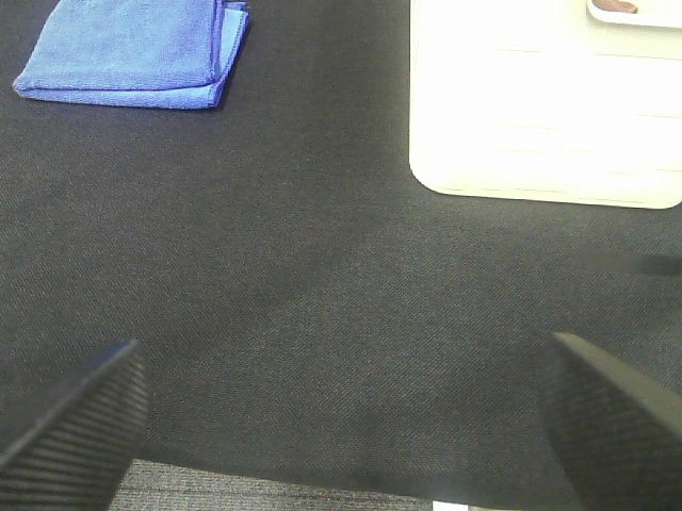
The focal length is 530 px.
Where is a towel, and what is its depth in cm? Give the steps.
Position in the image: (157, 53)
Opposite edges: (32, 54), (236, 54)
Span in the image = 236 - 32 = 204 px
Physical span ~ 17.6 cm
Depth = focal length * physical span / span in the image = 530 * 17.6 / 204 = 45.7 cm
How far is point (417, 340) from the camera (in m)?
0.350
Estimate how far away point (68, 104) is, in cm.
46.3
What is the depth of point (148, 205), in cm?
40.6
